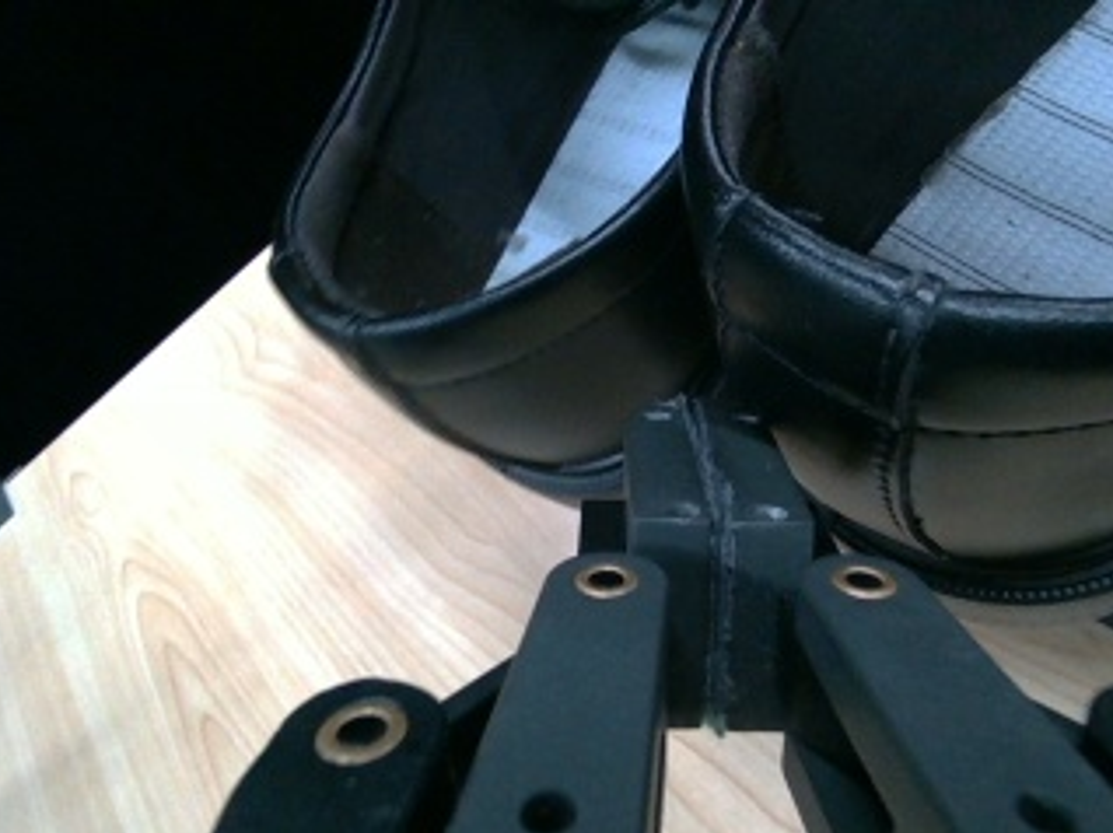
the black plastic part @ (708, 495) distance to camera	104 millimeters.
